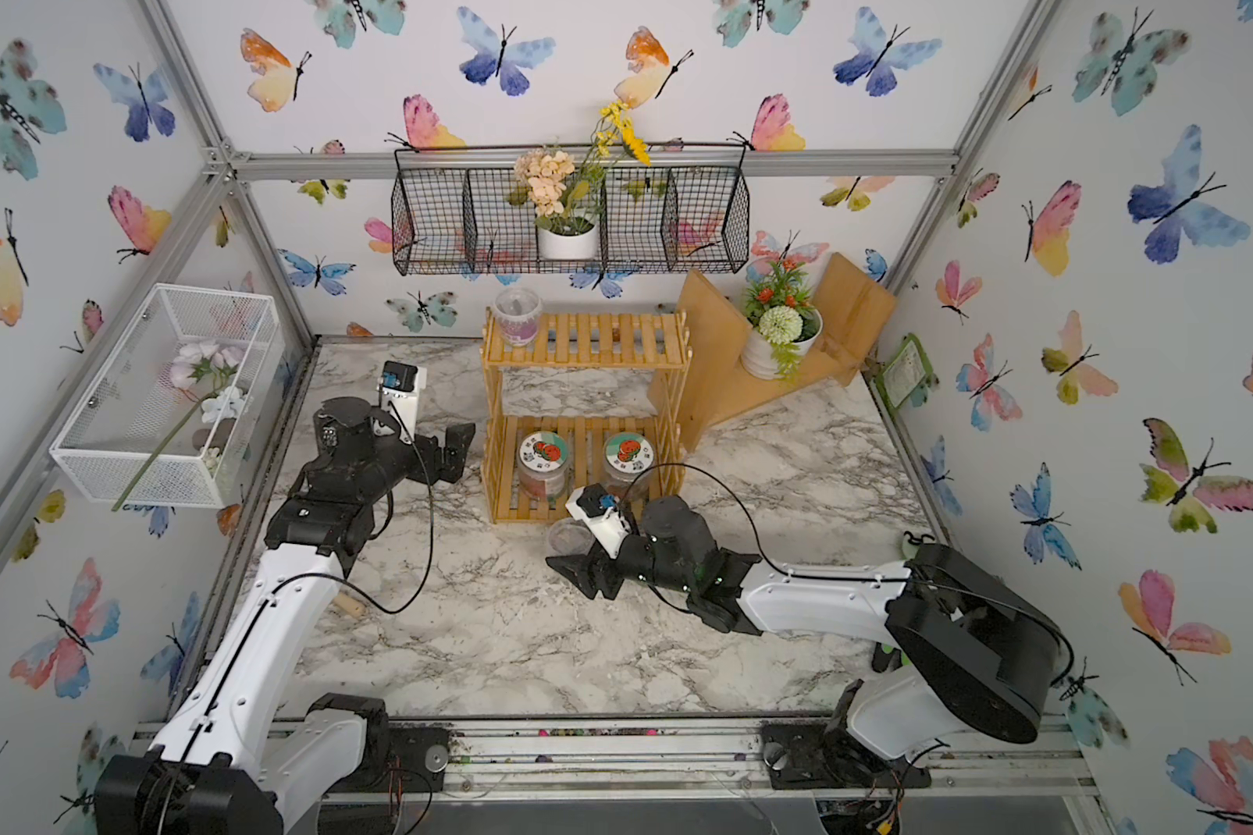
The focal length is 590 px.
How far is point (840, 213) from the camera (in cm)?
103.6
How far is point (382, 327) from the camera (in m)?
1.246
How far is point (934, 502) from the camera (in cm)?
104.3
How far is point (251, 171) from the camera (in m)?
0.958
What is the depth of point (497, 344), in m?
0.842
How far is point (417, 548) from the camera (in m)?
0.945
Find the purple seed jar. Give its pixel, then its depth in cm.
(517, 308), 80.7 cm
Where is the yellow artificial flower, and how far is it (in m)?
(615, 119), 0.834 m
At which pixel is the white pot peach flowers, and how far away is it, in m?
(563, 192), 0.842 m
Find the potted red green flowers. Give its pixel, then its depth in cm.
(779, 307), 95.9 cm
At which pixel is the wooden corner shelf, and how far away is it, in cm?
(708, 381), 95.5 cm
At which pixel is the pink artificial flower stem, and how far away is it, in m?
(204, 367), 0.759 m
